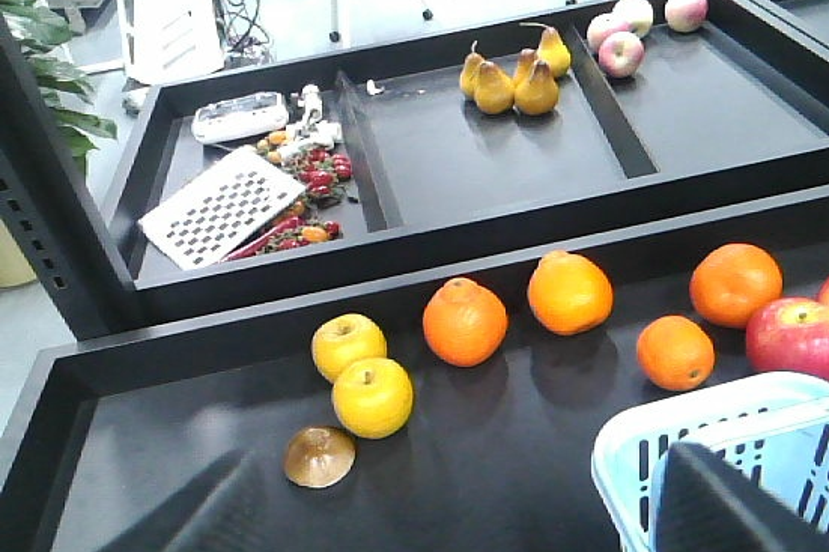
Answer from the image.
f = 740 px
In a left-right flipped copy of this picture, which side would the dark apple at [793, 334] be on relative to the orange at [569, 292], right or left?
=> left
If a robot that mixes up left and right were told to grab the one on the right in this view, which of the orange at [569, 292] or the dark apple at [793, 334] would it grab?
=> the orange
